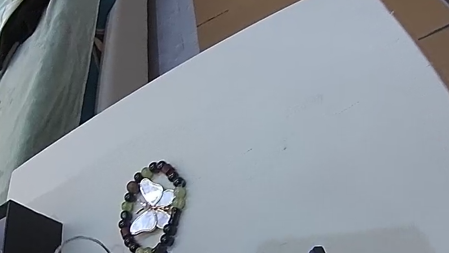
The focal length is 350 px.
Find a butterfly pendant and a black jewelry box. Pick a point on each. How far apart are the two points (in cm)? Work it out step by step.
Butterfly pendant: at (157, 197), depth ≈ 24.3 cm
Black jewelry box: at (16, 231), depth ≈ 23.7 cm
Difference in the image plane ≈ 12.5 cm
Depth difference = 24.3 − 23.7 = 0.6 cm
Distance = √(difference in the image plane² + depth difference²) = √(12.5² + 0.6²) = 12.5 cm
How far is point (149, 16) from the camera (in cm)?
126.2
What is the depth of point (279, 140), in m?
0.218
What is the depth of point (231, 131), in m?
0.240
